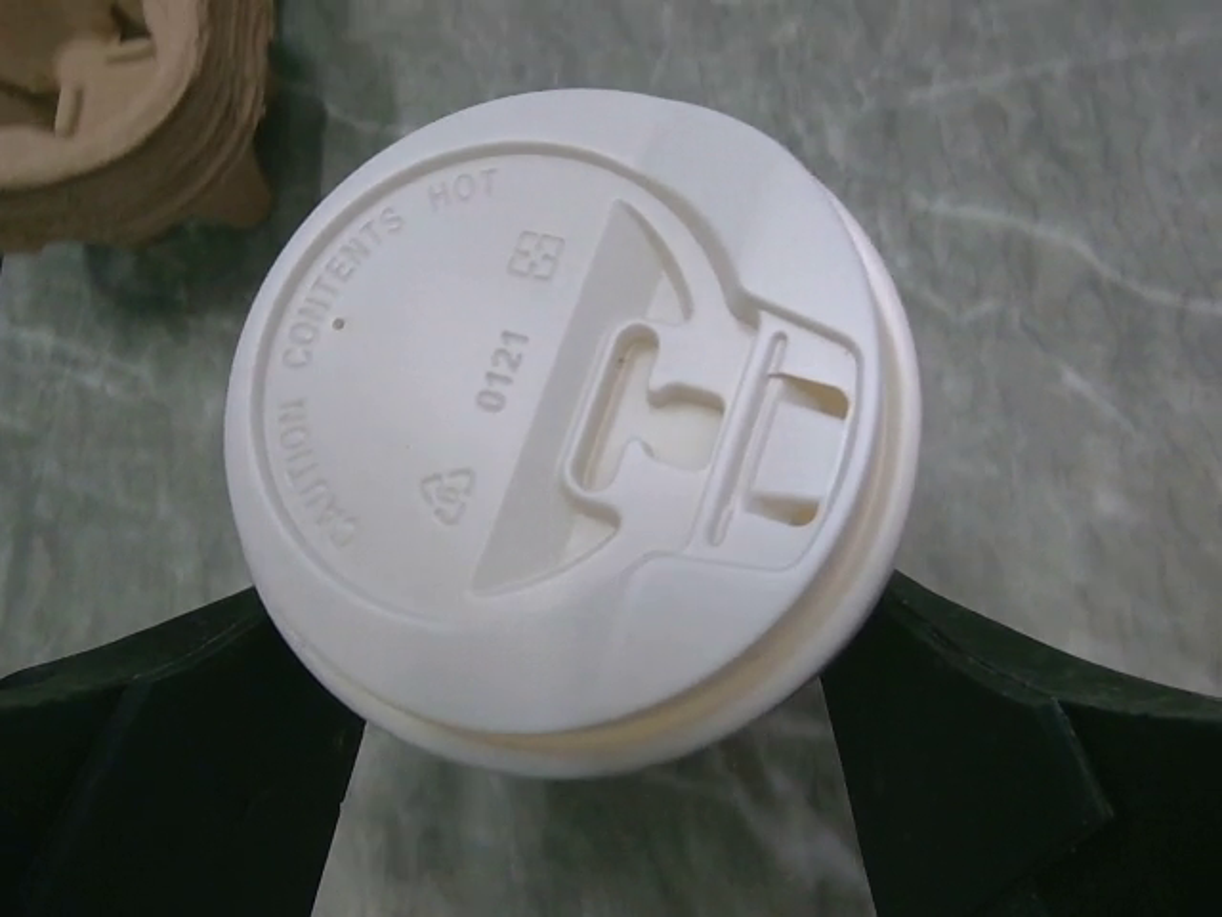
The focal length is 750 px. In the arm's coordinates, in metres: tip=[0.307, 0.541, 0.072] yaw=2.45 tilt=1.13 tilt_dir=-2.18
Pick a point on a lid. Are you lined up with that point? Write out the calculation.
Lid: pixel (558, 390)
Spot straight below the gripper: (598, 547)
Offset right in the image ≈ 0.010 m (as if seen from straight overhead; perspective puts the point's pixel left of the landing spot)
Offset up in the image ≈ 0.010 m
Image right, in the arm's axes = (cos(yaw), sin(yaw)) = (cos(2.45), sin(2.45)) = (-0.770, 0.638)
Image up, in the arm's axes = (-sin(yaw), cos(yaw)) = (-0.638, -0.770)
Move = offset right × image right + offset up × image up = 0.010 × (-0.770, 0.638) + 0.010 × (-0.638, -0.770) = (-0.014, -0.001) m
Target = tip + move = (0.307, 0.541) + (-0.014, -0.001) = (0.293, 0.540) m
Length of the move = √((-0.014)² + (-0.001)²) = 0.014 m
Lined up (within 0.02 m)? 0.014 < 0.02, so yes
